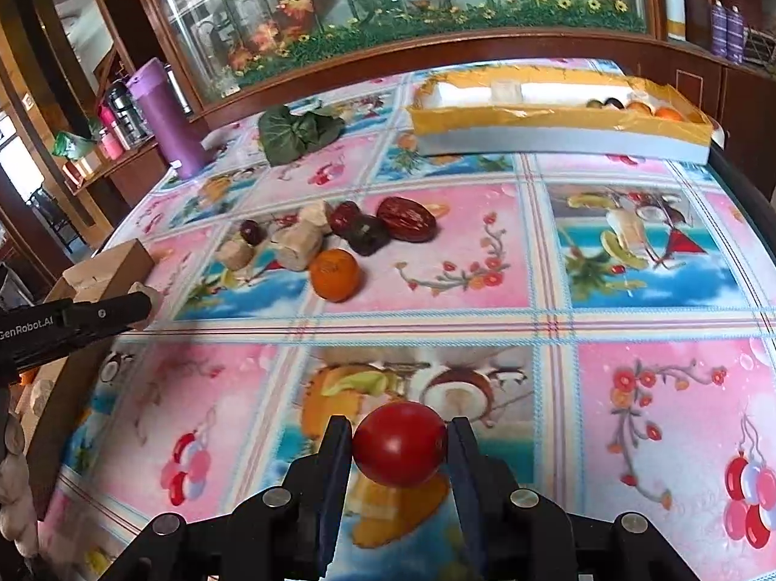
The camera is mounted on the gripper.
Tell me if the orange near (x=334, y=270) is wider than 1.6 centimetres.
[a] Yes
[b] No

a

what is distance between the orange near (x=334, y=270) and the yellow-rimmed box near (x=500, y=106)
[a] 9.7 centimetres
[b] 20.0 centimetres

b

